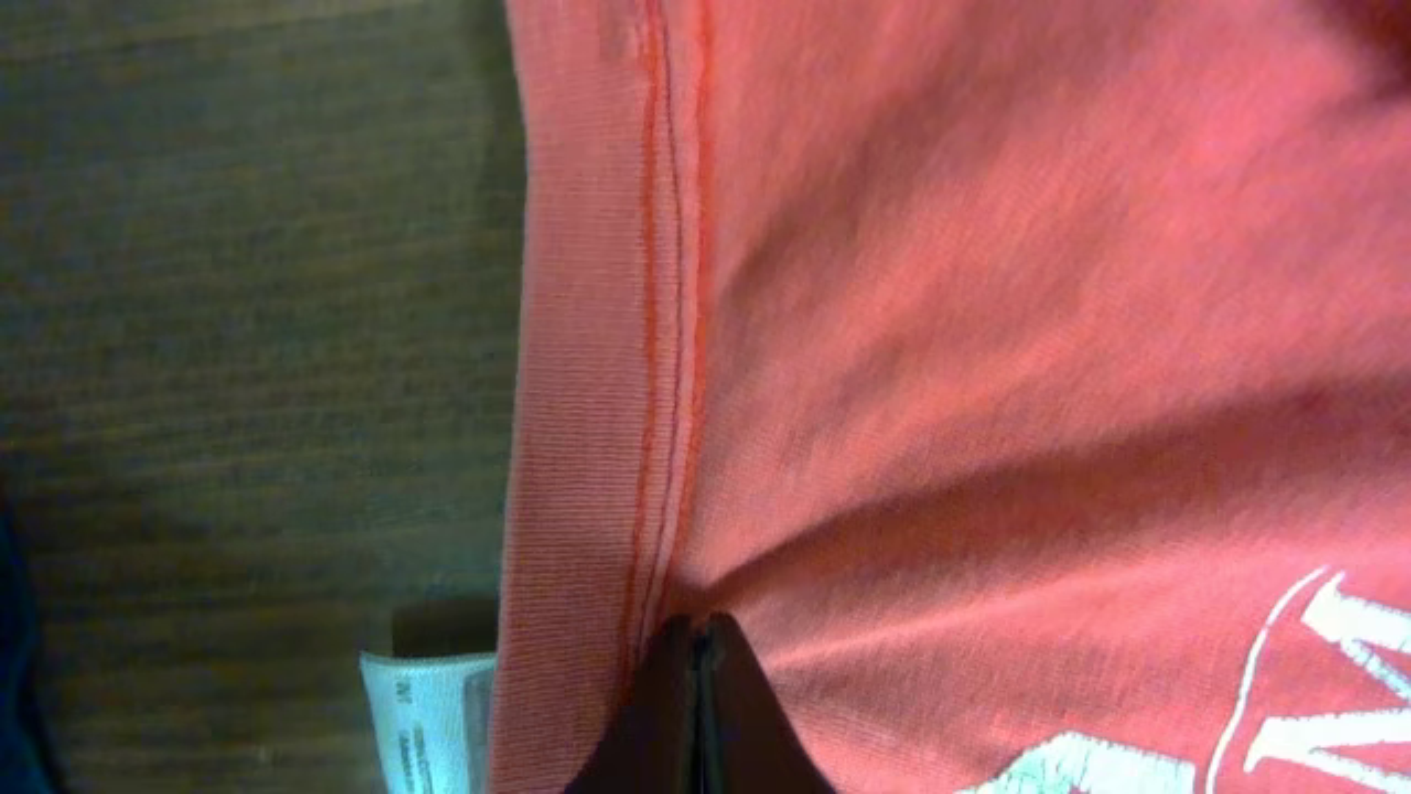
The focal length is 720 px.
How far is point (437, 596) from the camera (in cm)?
10.3
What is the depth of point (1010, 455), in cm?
9.8
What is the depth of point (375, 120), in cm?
9.8
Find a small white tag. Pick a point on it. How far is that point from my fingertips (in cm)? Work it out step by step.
Where the fingertips would meet: at (701, 651), depth ≈ 9.5 cm
Small white tag: at (428, 693), depth ≈ 10.1 cm
Ahead = object depth − fingertip depth = 10.1 − 9.5 = 0.6 cm
Right of the fingertips ≈ -3.9 cm
Down from the fingertips ≈ 0.8 cm
Distance = √(ahead² + right² + down²) = √(0.6² + (-3.9)² + 0.8²) = 4.0 cm
